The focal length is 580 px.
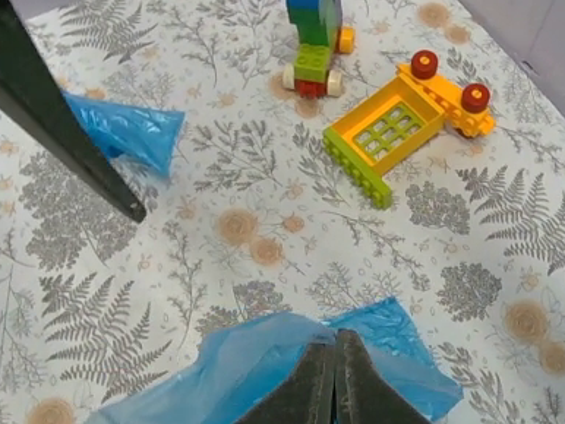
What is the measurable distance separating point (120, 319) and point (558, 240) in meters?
0.422

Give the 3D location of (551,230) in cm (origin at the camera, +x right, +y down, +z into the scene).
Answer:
(26.4, 1.7, 54.2)

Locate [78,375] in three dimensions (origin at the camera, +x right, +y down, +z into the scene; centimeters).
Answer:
(-17.9, 14.4, 51.2)

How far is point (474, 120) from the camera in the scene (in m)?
0.564

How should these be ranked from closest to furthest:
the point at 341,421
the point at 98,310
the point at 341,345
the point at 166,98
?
1. the point at 341,421
2. the point at 341,345
3. the point at 98,310
4. the point at 166,98

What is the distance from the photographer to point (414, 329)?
0.501 m

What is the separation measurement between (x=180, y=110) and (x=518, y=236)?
0.379 m

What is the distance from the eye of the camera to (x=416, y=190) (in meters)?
0.576

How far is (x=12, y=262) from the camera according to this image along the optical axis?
0.574m

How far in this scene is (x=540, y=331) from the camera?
1.618ft

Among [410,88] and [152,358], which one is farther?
[410,88]

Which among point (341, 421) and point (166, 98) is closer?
point (341, 421)

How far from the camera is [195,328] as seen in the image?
524 millimetres

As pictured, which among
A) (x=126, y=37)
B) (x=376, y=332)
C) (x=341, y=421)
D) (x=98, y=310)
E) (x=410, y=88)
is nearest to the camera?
(x=341, y=421)

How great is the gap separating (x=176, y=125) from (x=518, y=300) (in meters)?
0.394

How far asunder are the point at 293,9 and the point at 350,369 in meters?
0.505

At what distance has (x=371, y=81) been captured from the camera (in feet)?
2.133

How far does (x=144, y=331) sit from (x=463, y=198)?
13.09 inches

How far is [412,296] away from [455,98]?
0.669 feet

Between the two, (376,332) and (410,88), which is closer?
(376,332)

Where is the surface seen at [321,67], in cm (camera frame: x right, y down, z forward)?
(4.1, -14.7, 60.5)

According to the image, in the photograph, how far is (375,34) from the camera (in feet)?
2.245

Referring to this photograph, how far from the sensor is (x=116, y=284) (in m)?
0.553
